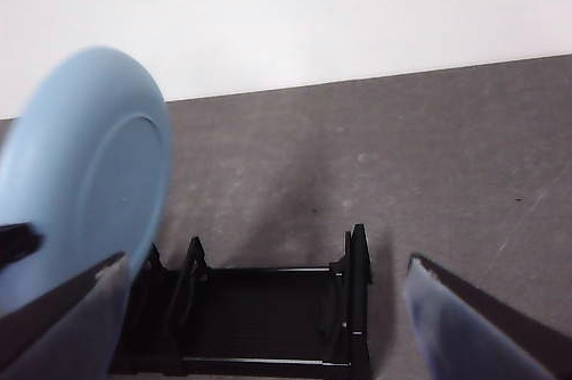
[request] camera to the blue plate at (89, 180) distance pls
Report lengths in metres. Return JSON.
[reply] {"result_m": 0.310}
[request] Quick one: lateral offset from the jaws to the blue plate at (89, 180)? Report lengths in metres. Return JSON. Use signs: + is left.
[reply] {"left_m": 0.108}
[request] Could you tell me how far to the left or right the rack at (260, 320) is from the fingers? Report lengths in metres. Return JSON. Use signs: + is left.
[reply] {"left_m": 0.008}
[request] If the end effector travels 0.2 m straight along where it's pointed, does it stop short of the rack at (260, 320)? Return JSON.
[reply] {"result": true}
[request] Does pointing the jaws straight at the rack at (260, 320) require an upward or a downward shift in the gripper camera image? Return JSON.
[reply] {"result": "down"}
